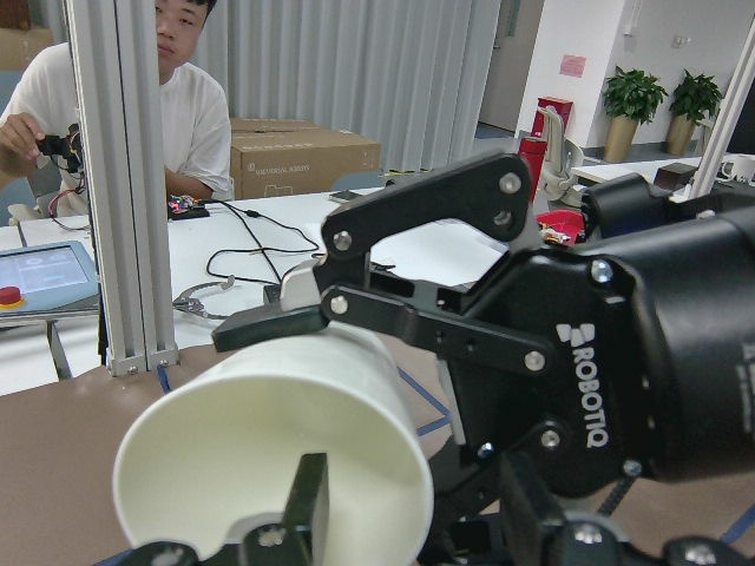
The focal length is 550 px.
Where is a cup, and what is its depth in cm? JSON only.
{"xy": [208, 459], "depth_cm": 15.8}
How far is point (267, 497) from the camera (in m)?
0.162
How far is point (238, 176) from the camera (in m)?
2.882
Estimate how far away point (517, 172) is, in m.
0.171
